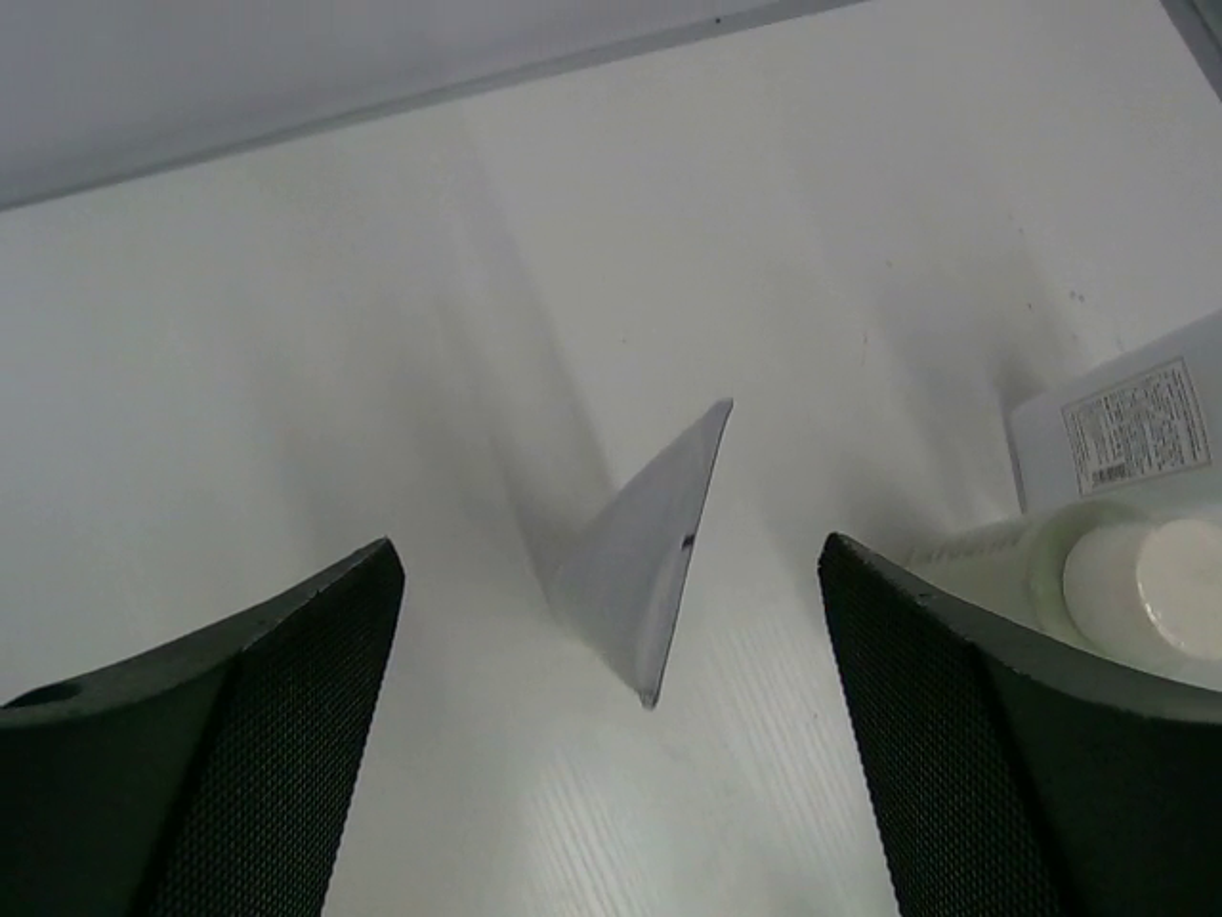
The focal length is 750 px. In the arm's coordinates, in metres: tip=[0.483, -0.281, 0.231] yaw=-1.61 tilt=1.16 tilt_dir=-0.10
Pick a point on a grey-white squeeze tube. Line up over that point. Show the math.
Grey-white squeeze tube: pixel (617, 587)
Where the gripper would land: (556, 622)
Gap right in the image ≈ 0.011 m
Gap up in the image ≈ 0.000 m
Image right, in the arm's axes = (cos(yaw), sin(yaw)) = (cos(-1.61), sin(-1.61)) = (-0.039, -0.999)
Image up, in the arm's axes = (-sin(yaw), cos(yaw)) = (0.999, -0.039)
Move = gap right × image right + gap up × image up = 0.011 × (-0.039, -0.999) + 0.000 × (0.999, -0.039) = (0.000, -0.011) m
Target = tip + move = (0.483, -0.281) + (0.000, -0.011) = (0.483, -0.292) m
Distance to move = √(0.000² + (-0.011)²) = 0.011 m
Lined up already (within 0.02 m)? 0.011 < 0.02, so yes
